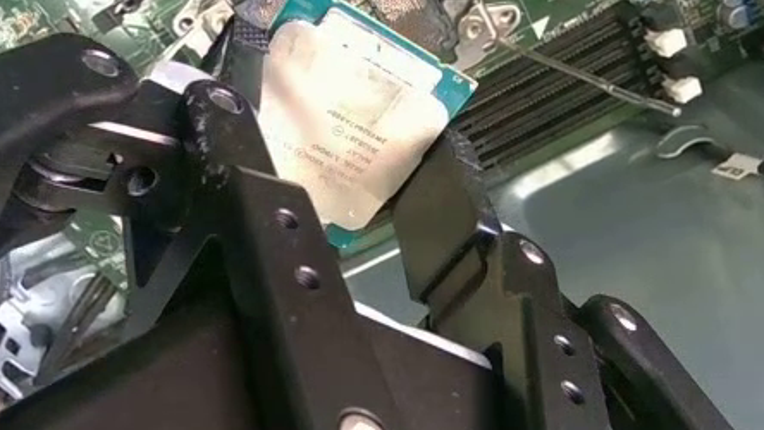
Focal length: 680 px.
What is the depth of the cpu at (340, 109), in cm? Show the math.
Physical size ≈ 4.5 cm
Edge pixels: (263, 46), (414, 170)
Size in pixels = √((414 − 263)² + (170 − 46)²) = 195 px
Depth = focal length × physical size ÷ size in pixels = 680 × 4.5 ÷ 195 = 15.7 cm
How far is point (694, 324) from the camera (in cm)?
18.8
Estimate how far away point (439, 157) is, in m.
0.150
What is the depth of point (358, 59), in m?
0.144
